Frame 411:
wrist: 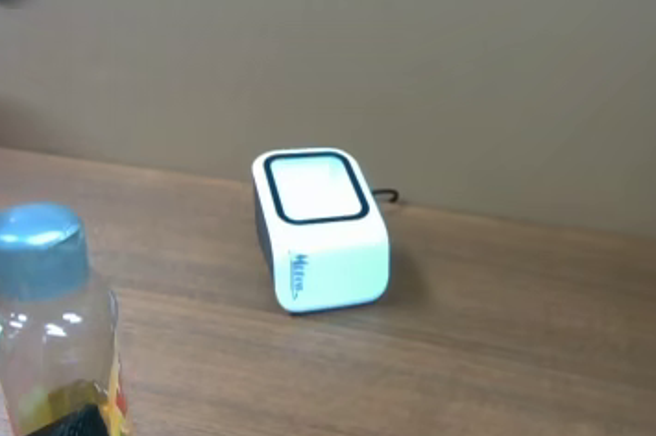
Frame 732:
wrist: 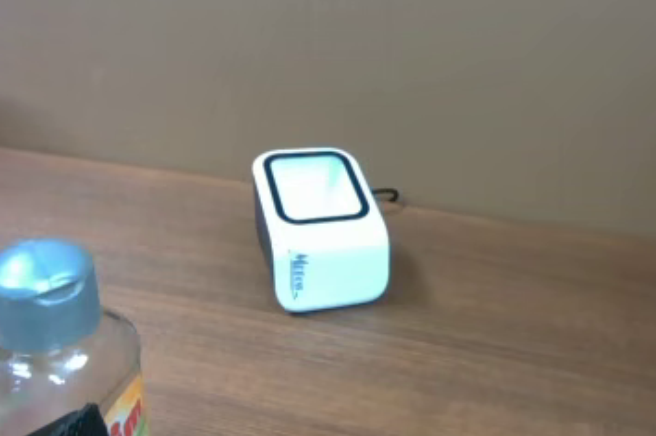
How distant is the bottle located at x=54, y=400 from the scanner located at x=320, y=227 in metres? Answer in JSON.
{"result_m": 0.269}
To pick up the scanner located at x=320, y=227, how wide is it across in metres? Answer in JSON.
{"result_m": 0.093}
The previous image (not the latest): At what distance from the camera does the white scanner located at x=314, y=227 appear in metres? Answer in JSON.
{"result_m": 0.446}
